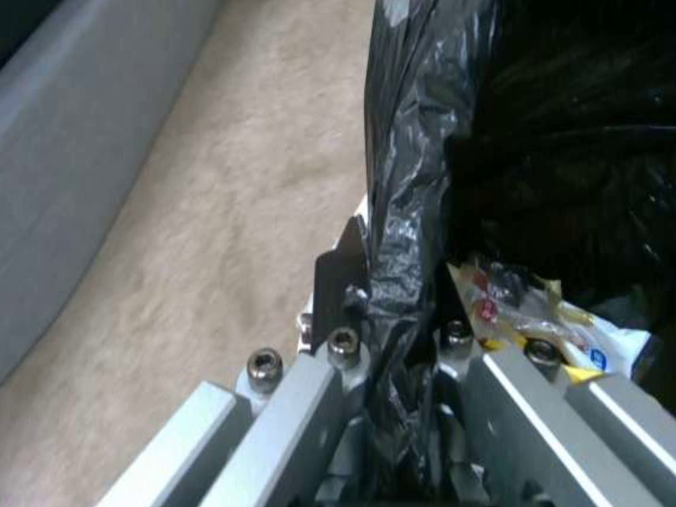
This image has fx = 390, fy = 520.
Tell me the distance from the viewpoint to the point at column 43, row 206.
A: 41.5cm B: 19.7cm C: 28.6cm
A
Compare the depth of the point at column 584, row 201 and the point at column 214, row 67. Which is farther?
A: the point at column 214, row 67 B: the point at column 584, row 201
A
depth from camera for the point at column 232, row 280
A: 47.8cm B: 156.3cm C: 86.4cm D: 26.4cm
A
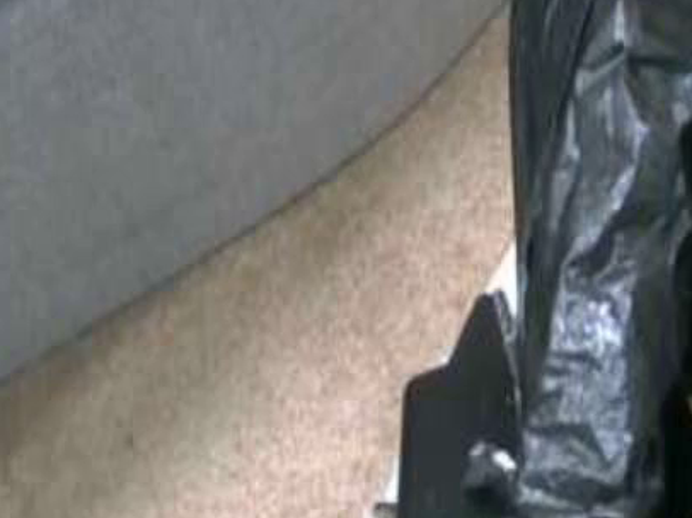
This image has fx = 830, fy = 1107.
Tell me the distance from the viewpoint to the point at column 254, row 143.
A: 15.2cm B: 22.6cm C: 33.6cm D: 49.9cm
D
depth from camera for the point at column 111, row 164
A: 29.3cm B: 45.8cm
B
